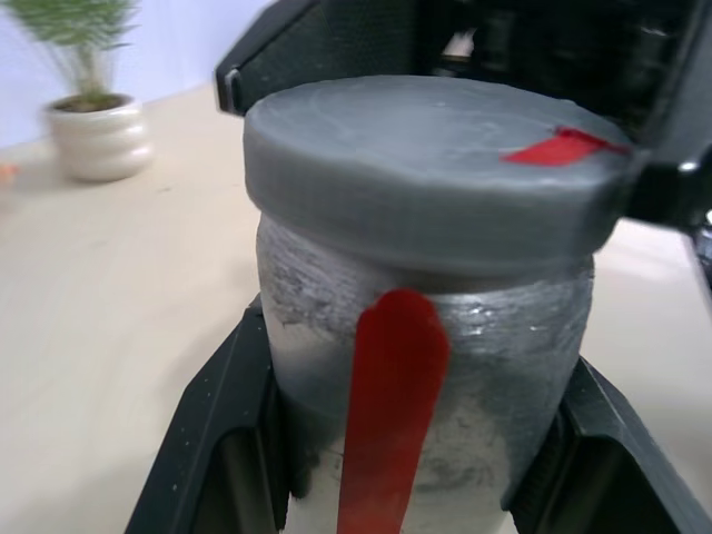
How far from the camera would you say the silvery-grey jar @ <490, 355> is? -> Around 0.05 m
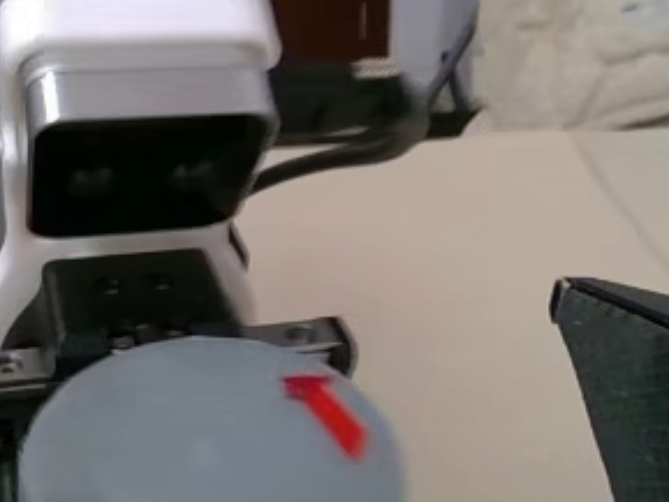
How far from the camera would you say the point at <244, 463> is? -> Around 0.10 m
